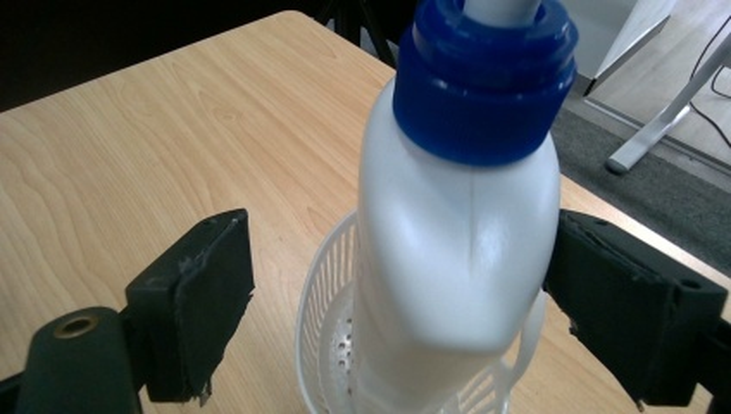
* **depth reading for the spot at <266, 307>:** 0.276 m
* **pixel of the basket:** <333, 344>
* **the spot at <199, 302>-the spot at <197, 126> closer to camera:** the spot at <199, 302>
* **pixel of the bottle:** <457, 250>
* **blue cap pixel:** <481, 85>
